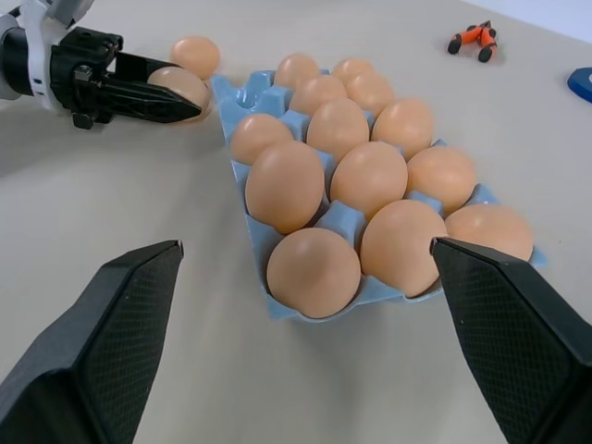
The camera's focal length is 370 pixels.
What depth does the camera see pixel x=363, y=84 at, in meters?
0.272 meters.
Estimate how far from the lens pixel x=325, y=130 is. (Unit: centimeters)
22.8 centimeters.
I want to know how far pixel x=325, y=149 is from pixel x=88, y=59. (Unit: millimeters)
179 millimeters.
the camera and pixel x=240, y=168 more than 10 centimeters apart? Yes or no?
Yes.
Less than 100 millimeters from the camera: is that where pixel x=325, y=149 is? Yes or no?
No.
